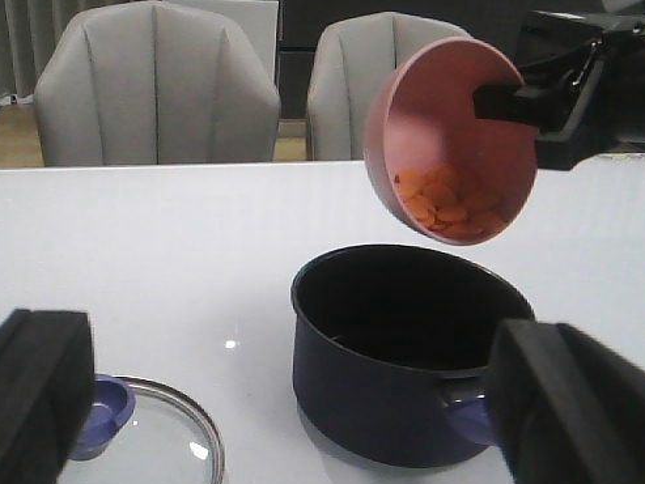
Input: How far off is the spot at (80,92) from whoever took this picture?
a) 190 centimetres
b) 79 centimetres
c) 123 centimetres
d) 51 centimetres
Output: c
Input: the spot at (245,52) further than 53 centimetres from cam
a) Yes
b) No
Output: a
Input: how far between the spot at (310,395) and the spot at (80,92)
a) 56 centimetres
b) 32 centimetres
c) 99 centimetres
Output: c
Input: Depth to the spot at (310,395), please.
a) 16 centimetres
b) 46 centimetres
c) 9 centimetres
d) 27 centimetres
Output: b
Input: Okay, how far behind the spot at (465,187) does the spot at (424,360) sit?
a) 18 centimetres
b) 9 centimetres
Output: b
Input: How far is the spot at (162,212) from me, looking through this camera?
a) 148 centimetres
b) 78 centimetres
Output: b
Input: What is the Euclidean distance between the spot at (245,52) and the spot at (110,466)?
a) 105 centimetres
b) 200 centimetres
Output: a
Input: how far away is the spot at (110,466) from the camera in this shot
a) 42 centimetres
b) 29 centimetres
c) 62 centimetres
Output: a
